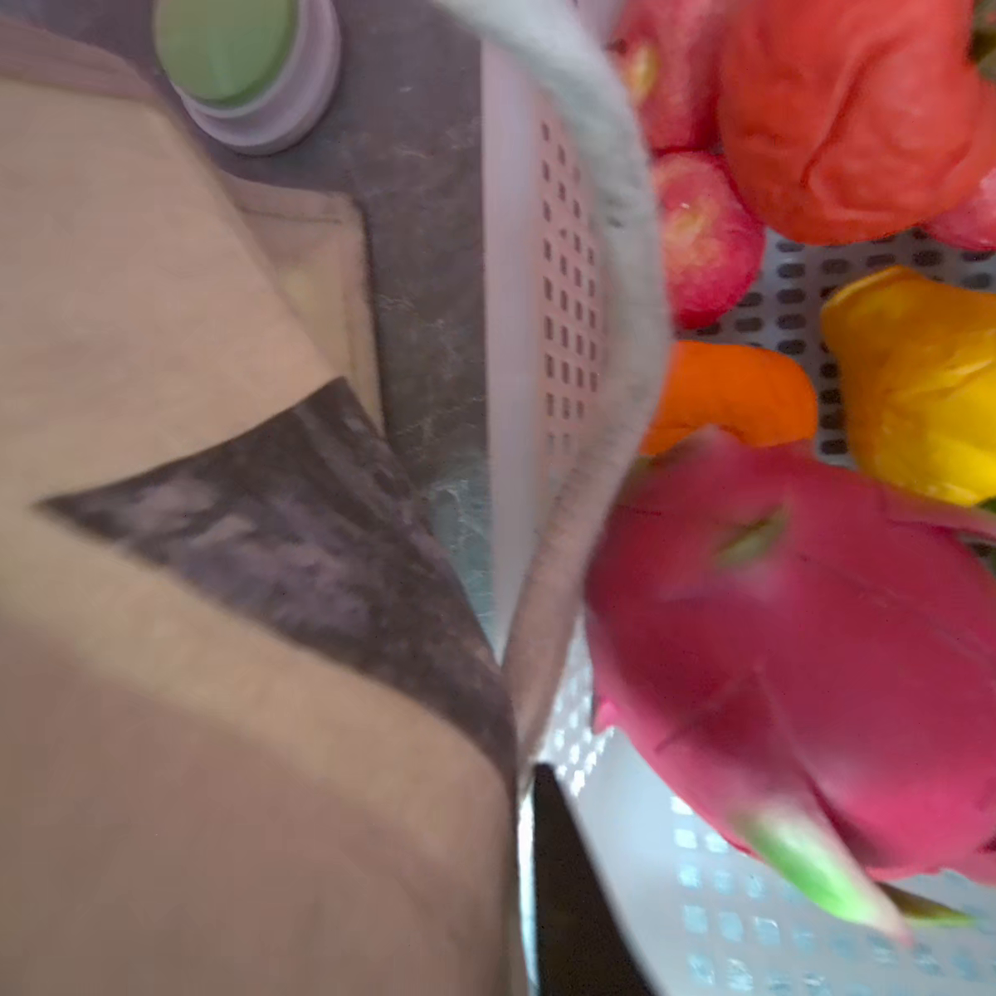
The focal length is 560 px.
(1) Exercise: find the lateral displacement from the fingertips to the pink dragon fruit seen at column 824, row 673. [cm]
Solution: 6.3 cm right to line up with the pink dragon fruit seen at column 824, row 673.
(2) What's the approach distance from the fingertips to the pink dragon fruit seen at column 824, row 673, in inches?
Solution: About 0.6 in, forward only.
